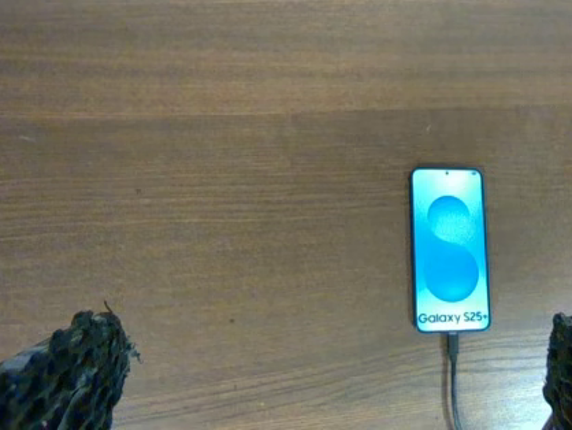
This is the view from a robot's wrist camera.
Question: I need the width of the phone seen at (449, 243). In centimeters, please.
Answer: Around 7.5 centimeters across.

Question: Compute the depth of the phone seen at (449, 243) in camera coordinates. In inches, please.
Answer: That's 17.1 inches.

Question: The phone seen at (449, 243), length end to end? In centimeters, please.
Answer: Roughly 15.7 centimeters.

